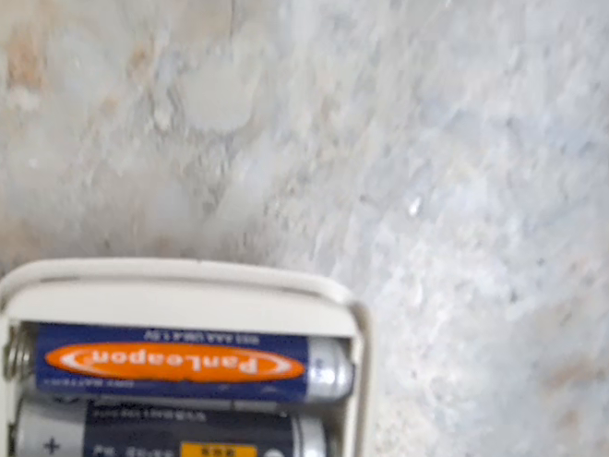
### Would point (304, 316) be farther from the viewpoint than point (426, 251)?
no

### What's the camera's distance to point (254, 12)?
105 mm

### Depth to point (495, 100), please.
116 mm

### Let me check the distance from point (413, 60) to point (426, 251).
29 mm

